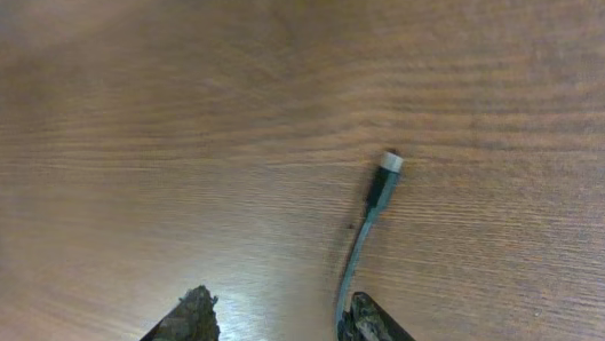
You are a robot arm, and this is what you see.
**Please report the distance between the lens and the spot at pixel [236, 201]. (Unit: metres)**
About 0.223 m from the camera.

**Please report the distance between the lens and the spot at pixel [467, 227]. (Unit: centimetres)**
Maybe 16.0 cm.

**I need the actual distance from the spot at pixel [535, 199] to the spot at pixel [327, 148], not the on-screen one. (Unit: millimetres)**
Approximately 89 mm.

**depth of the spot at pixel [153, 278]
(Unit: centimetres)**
The spot at pixel [153, 278] sits about 28.2 cm away.

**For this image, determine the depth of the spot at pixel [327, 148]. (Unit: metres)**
Roughly 0.185 m.

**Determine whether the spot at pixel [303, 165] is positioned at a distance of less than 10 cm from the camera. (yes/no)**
no

